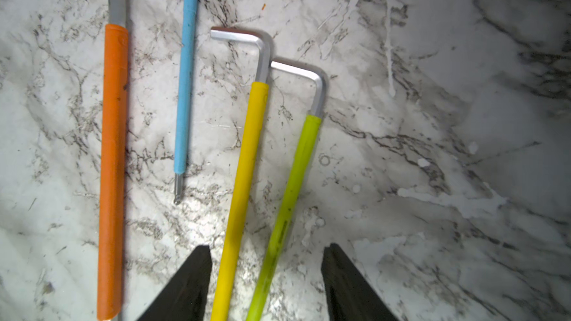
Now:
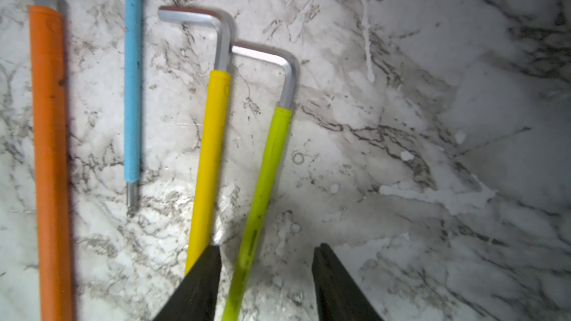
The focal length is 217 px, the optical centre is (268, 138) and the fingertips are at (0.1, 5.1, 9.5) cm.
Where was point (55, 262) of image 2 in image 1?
[112, 240]
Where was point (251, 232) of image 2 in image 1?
[282, 222]
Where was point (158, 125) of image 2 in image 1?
[203, 126]
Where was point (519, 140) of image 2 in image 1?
[528, 153]
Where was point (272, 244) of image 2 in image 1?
[299, 235]
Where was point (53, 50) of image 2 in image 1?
[121, 60]
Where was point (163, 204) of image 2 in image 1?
[204, 194]
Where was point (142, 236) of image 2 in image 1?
[184, 222]
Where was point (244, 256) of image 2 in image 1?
[275, 243]
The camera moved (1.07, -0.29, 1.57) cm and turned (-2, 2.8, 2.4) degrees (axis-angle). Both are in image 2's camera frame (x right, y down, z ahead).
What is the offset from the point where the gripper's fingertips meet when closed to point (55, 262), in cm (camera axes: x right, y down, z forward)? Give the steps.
Match in image 1: (112, 240)
Lens distortion: small
Without the rotation = (112, 240) rotated by (2, -2.8, -2.4) degrees = (103, 241)
Disparity in x = 103 - 55 = 48 px
Pixels from centre = 103 - 268 = -165 px
Depth = (focal length * move right - pixels from centre * move ahead) / disparity = (217 * 1.07 - (-165) * 1.57) / 48 = (232.19 - (-259.05)) / 48 = 491.24 / 48 = 10.2 cm
Right of the camera: about -10.0 cm
Down from the camera: about 5.5 cm
Offset = (right, down, depth) - fingertips = (-10.0, 5.5, 10.2) - (0.1, 5.1, 9.5) = (-10.1, 0.4, 0.7) cm
Would closing now pinch that exact spot? no
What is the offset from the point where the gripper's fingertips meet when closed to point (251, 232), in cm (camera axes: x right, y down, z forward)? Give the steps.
Match in image 1: (282, 222)
Lens distortion: small
Without the rotation = (282, 222) rotated by (2, -2.8, -2.4) degrees = (275, 213)
Disparity in x = 275 - 251 = 24 px
Pixels from centre = 275 - 268 = 7 px
Depth = (focal length * move right - pixels from centre * move ahead) / disparity = (217 * 1.07 - 7 * 1.57) / 24 = (232.19 - 10.99) / 24 = 221.2 / 24 = 9.2 cm
Right of the camera: about -0.7 cm
Down from the camera: about 3.7 cm
Offset = (right, down, depth) - fingertips = (-0.7, 3.7, 9.2) - (0.1, 5.1, 9.5) = (-0.8, -1.4, -0.3) cm
Would closing now pinch that exact spot? maybe
